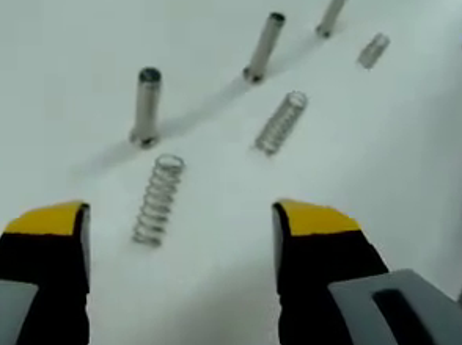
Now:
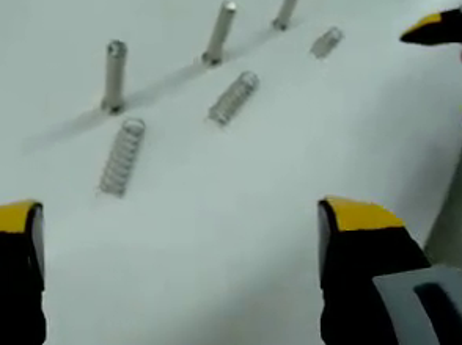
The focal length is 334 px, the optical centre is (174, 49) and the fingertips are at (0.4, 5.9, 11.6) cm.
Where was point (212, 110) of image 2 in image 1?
[259, 138]
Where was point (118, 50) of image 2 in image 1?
[151, 79]
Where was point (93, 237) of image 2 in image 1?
[126, 295]
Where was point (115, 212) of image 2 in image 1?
[150, 266]
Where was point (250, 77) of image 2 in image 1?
[298, 97]
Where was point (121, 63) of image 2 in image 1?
[155, 92]
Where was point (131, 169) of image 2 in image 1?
[168, 215]
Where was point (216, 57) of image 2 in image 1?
[258, 73]
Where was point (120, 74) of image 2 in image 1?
[153, 104]
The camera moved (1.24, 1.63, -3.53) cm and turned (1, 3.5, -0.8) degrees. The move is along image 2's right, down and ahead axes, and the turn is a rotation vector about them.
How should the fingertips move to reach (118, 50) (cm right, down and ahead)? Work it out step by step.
Match in image 1: (151, 79)
Lens distortion: small
With the camera's turn undone = (151, 79) rotated by (-1, -3.5, 0.8) degrees = (130, 85)
Shift in y = 85 − 50 = 35 px
Pixels from centre = 85 − 49 = 36 px
Depth = (focal length × move down − pixels from centre × move ahead) ÷ shift = (334 × 1.63 − 36 × (-3.53)) ÷ 35 = (544.42 − (-127.08)) ÷ 35 = 671.5 ÷ 35 = 19.2 cm
Right of the camera = (x − centre x) × depth ÷ focal length = (118 − 174) × 19.2 ÷ 334 = -3.2 cm
Down from the camera = (y − centre y) × depth ÷ focal length = (50 − 49) × 19.2 ÷ 334 = 0.1 cm
Offset = (right, down, depth) − fingertips = (-3.2, 0.1, 19.2) − (0.4, 5.9, 11.6) = (-3.6, -5.8, 7.6) cm
Is that point where the fingertips would close? no
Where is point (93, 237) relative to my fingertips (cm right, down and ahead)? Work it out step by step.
Match in image 1: (126, 295)
Lens distortion: too large to triangulate
Estimated depth ≈ 16.1 cm
Right of the camera ≈ -4.5 cm
Down from the camera ≈ 10.5 cm
Offset = (right, down, depth) − fingertips = (-4.5, 10.5, 16.1) − (0.4, 5.9, 11.6) = (-4.9, 4.6, 4.5) cm
Is that point where the fingertips would close? no
